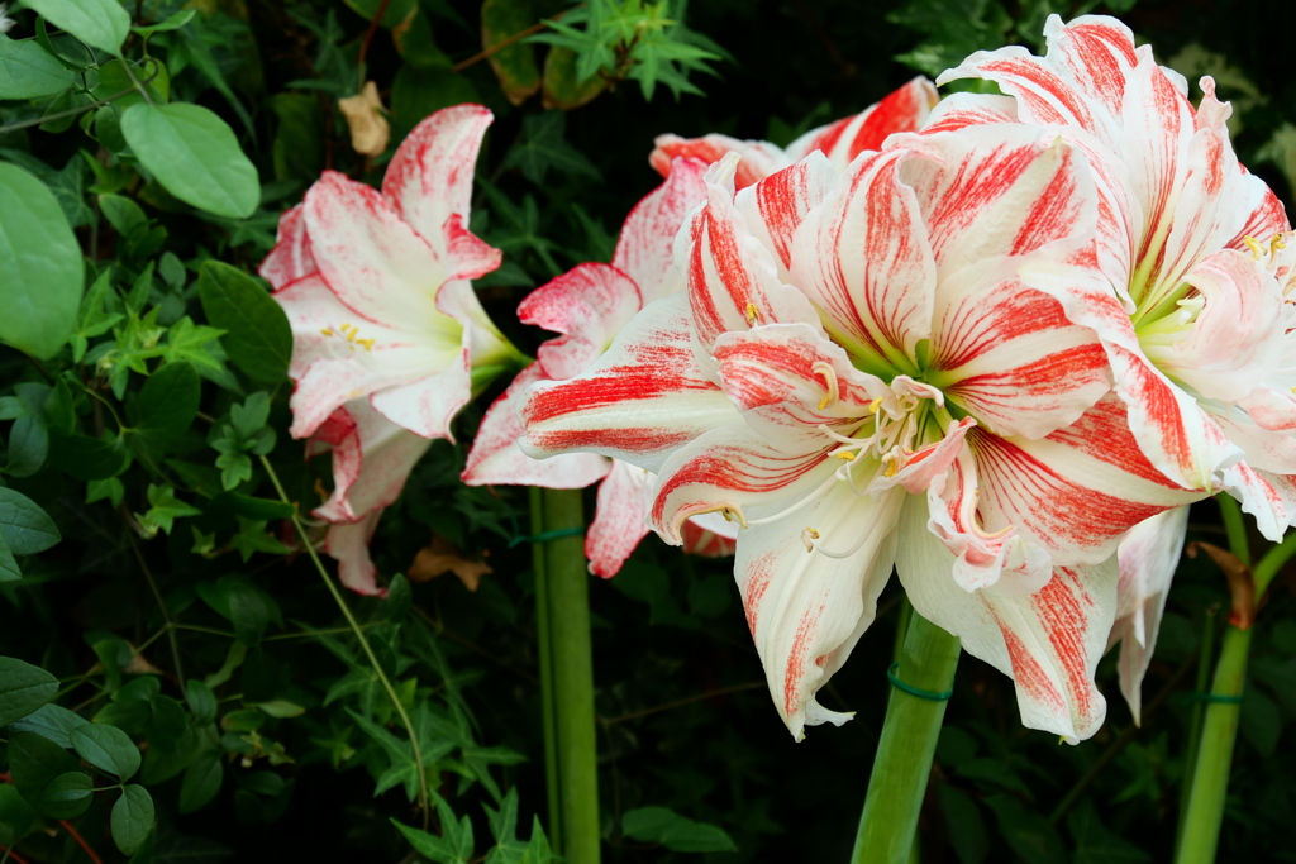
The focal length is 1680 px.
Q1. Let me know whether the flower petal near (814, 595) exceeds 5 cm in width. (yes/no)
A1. No.

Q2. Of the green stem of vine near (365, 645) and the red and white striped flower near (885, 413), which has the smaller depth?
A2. The red and white striped flower is nearer.

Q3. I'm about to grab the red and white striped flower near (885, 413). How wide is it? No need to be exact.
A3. It measures about 17 cm.

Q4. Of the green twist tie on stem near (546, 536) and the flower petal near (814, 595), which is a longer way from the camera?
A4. The green twist tie on stem is further away.

